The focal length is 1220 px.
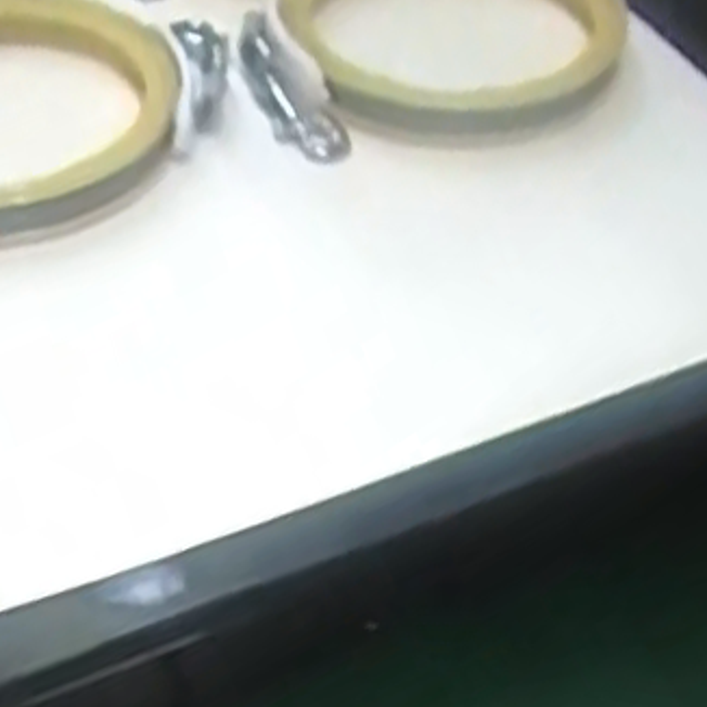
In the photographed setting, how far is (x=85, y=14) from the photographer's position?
0.451 meters

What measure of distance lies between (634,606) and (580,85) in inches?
7.25

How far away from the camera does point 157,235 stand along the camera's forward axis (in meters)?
0.393

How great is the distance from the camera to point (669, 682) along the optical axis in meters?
0.363

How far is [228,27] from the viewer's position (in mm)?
463

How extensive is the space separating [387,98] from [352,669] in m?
0.198

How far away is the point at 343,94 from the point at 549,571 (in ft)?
0.597

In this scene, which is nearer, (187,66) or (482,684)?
(482,684)

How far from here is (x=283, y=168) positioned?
41.1 centimetres

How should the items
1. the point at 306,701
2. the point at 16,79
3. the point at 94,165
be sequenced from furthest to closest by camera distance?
1. the point at 16,79
2. the point at 94,165
3. the point at 306,701

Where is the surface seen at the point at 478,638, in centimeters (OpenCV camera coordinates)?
(3.6, 8.2, 34.4)

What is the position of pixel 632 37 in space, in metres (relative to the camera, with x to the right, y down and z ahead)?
(0.098, -0.110, 0.437)

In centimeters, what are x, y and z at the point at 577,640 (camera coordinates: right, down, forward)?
(6.6, 8.5, 35.5)

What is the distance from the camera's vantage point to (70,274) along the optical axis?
384 millimetres

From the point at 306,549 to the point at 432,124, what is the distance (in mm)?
201

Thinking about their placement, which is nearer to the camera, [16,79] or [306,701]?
[306,701]

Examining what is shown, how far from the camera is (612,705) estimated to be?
14.27 inches

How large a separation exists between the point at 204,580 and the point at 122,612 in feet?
0.061

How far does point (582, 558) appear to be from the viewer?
1.139 ft

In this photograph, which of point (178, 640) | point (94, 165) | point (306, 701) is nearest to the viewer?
point (178, 640)

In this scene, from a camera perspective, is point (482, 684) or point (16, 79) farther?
point (16, 79)

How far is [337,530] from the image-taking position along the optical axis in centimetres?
26.9

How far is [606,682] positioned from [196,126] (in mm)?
220
